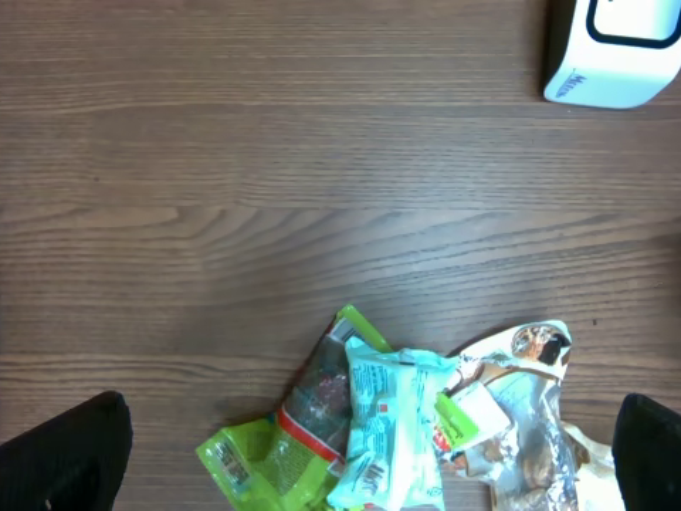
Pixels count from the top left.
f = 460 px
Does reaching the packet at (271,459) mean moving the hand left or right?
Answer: Left
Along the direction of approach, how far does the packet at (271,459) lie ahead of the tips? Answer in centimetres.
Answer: ~16.3 cm
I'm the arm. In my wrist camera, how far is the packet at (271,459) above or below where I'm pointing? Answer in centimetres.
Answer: Down by 20.4 cm
